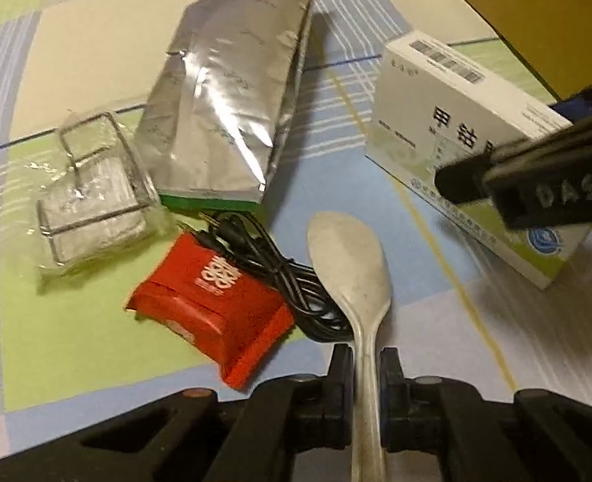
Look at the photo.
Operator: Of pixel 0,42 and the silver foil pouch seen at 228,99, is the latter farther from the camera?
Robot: no
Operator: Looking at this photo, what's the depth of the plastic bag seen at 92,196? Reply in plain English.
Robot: It's 212 millimetres away.
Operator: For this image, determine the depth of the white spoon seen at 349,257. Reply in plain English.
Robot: 194 millimetres.
